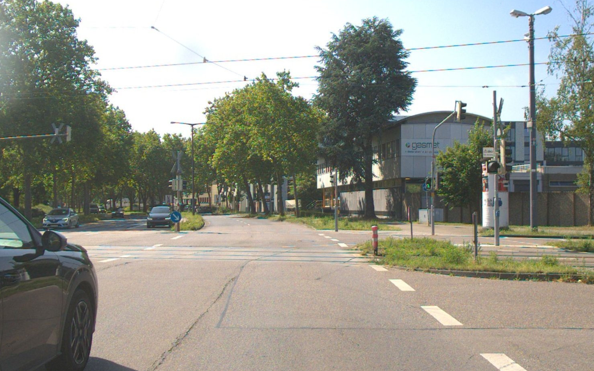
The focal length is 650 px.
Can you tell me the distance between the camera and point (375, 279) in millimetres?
12560

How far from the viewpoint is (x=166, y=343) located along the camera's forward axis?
7116mm

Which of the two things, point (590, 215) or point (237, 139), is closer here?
point (590, 215)

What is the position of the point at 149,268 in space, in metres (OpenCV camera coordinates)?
(-3.30, 1.79, 14.59)

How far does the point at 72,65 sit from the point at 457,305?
5018 centimetres

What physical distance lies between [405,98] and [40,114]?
30226mm

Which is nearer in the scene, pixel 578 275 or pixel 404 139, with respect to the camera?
pixel 578 275

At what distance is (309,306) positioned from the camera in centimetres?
945

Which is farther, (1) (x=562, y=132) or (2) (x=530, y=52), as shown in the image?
(1) (x=562, y=132)

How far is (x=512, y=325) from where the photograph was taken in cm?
811

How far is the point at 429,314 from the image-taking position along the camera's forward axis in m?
9.00

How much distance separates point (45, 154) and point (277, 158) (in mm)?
23340

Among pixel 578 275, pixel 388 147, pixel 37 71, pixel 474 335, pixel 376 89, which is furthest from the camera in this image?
pixel 388 147

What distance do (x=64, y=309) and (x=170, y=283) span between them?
6.90 m

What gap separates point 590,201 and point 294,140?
88.2ft

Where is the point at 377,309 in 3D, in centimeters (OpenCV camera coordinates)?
(117, 172, 939)

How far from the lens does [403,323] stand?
26.9 feet

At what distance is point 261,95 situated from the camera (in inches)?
2318

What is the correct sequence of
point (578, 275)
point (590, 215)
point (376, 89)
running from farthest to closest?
point (376, 89)
point (590, 215)
point (578, 275)

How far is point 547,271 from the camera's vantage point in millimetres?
12332

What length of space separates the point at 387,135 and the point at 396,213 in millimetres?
7549

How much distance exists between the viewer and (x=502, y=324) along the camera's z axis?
8077 millimetres

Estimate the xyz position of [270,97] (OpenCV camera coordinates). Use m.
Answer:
(-2.29, -7.29, 56.28)
